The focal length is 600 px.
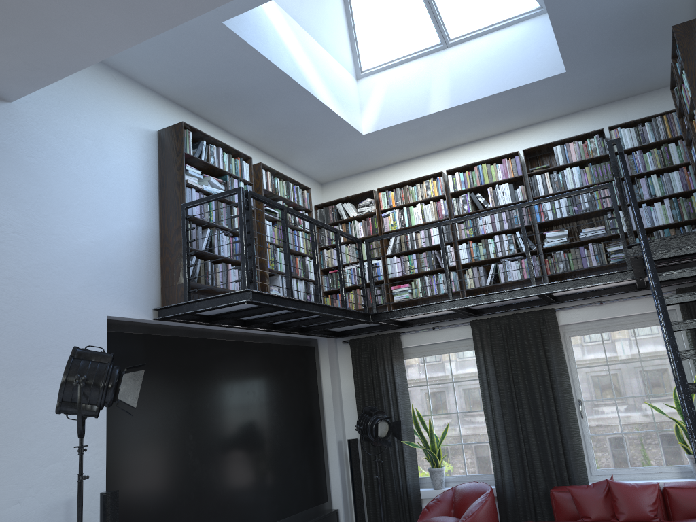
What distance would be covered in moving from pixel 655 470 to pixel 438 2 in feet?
16.9

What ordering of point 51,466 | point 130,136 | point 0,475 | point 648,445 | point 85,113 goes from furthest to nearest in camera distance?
point 648,445 → point 130,136 → point 85,113 → point 51,466 → point 0,475

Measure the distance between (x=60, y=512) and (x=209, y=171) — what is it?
3055 millimetres

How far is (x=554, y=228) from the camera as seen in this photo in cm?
668

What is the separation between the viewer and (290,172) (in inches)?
295

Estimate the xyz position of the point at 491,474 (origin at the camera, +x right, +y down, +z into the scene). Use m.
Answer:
(1.57, 2.61, 6.61)

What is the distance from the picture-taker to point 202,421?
532 cm

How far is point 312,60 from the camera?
6.00m

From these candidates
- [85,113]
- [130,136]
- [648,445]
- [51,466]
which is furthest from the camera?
[648,445]

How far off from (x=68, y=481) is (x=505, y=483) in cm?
429

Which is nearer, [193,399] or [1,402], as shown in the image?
[1,402]

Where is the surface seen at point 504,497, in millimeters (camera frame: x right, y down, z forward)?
(1631, 2710, 6270)

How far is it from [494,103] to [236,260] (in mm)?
3183

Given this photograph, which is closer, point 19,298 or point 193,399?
point 19,298

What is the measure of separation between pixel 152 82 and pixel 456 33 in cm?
321

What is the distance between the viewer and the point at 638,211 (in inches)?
150

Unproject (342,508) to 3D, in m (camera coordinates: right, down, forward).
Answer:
(-0.07, 3.11, 6.91)

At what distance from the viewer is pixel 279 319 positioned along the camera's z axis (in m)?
5.73

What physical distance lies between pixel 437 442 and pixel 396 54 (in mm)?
4401

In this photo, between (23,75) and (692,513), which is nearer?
(23,75)

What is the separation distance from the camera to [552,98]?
6.45m

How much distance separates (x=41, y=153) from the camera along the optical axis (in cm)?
427

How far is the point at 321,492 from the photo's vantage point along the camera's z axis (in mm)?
6808
